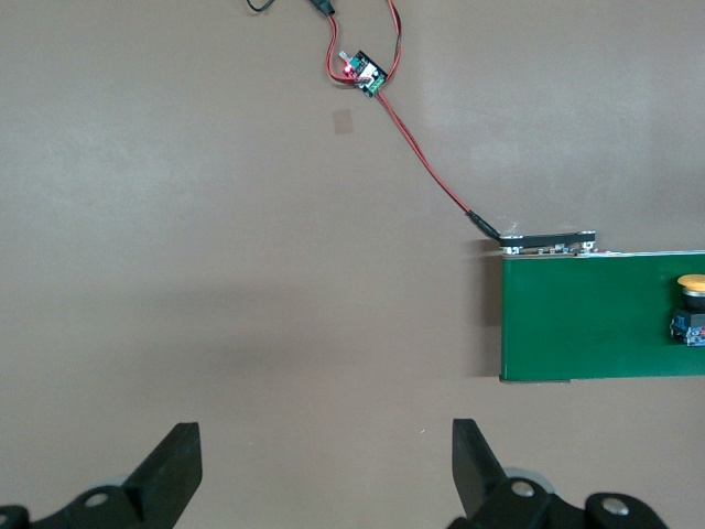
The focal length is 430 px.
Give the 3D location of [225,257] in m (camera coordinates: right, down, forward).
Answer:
(-0.178, -0.016, 0.582)

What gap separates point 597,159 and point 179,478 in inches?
22.94

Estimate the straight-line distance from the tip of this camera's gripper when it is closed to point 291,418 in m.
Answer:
0.479

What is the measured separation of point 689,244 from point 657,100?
0.187 m

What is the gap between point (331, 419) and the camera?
60.9 cm

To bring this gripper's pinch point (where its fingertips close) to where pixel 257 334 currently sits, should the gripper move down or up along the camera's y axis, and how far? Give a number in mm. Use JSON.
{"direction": "down", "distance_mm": 29}

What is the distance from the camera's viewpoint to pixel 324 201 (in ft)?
1.851

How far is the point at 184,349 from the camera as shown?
60.5 cm

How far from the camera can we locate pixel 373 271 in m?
0.575

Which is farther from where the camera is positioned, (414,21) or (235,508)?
(235,508)

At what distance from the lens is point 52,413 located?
630mm

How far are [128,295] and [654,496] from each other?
798mm

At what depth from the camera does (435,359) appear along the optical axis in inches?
23.16

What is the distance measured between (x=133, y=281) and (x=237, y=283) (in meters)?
0.148

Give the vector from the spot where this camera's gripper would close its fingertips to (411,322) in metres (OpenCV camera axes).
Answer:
(0.086, 0.010, 0.418)

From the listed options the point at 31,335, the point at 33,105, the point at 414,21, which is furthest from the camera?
the point at 31,335

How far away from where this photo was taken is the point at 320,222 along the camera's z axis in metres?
0.569

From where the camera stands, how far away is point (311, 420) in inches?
24.05

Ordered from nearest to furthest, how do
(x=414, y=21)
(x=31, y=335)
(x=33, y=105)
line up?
(x=414, y=21), (x=33, y=105), (x=31, y=335)

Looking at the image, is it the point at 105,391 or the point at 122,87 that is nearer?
the point at 122,87

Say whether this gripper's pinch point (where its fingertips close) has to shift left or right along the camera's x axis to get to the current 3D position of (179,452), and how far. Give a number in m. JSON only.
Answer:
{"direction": "left", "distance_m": 0.044}

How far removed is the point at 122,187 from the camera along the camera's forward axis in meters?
0.574

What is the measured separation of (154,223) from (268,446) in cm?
35.6

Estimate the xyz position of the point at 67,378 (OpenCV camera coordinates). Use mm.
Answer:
(-423, 160, 620)

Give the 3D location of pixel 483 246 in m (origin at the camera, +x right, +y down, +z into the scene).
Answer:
(0.168, -0.030, 0.563)

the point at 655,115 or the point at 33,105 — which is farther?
the point at 33,105

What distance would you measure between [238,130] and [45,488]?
615mm
